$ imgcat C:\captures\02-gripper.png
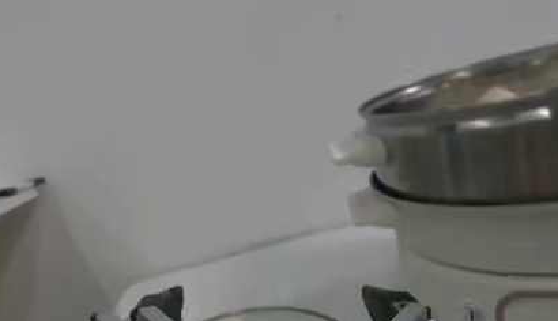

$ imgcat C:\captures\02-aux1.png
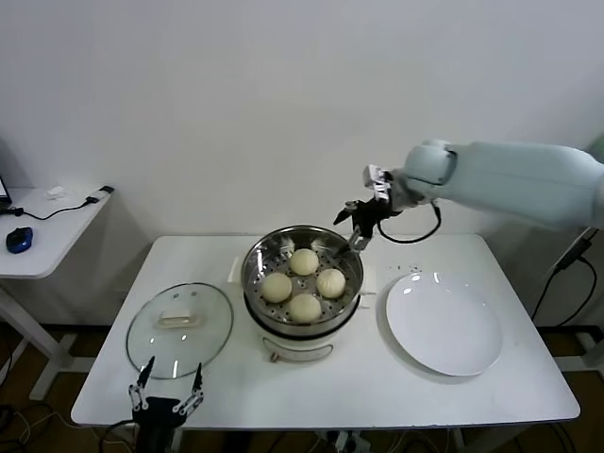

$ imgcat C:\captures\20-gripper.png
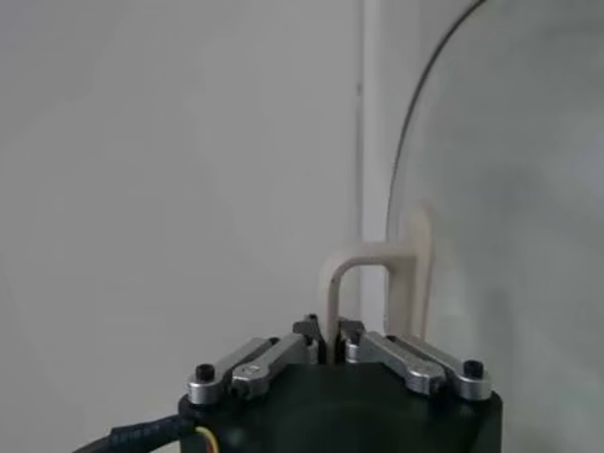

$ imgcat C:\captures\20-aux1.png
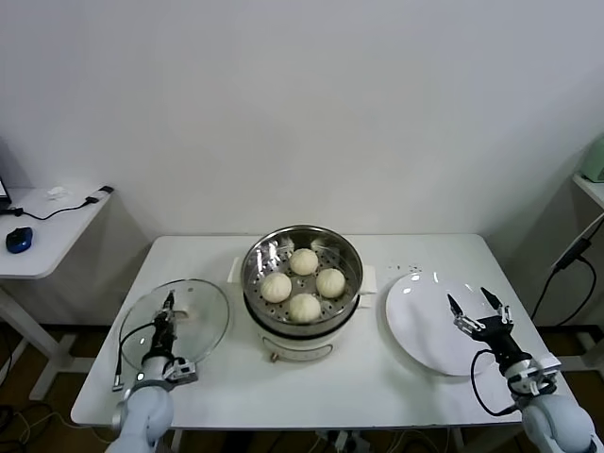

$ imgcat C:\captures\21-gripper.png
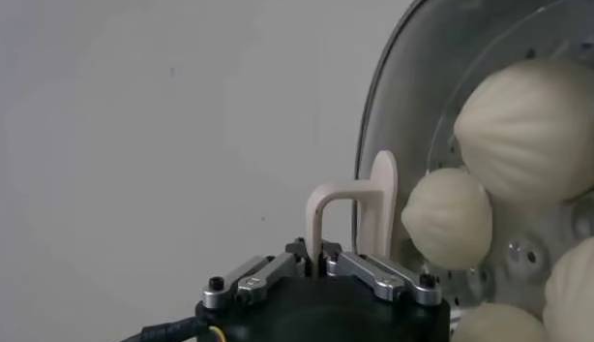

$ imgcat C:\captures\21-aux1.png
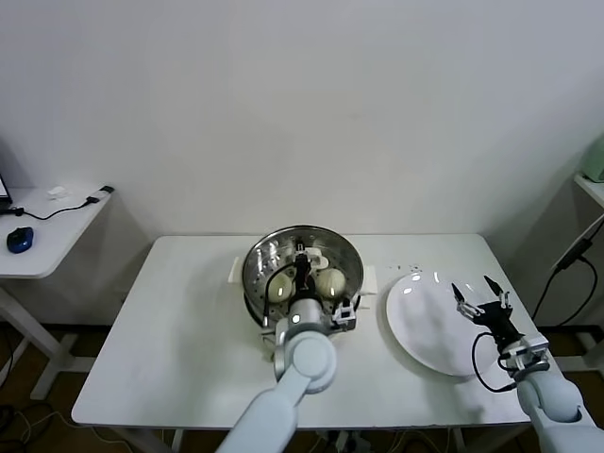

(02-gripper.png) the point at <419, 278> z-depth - 39.0 cm
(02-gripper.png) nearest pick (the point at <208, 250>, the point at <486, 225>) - The point at <486, 225>
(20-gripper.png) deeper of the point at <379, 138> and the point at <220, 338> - The point at <220, 338>
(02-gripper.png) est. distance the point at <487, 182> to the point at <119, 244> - 64.1 cm
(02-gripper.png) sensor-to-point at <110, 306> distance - 79.4 cm
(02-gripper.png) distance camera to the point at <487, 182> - 30.9 cm
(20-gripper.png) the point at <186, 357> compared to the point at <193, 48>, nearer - The point at <193, 48>
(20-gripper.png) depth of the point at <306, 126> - 51.0 cm
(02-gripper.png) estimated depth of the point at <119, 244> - 77.0 cm
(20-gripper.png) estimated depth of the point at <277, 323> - 58.9 cm
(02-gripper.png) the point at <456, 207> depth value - 32.5 cm
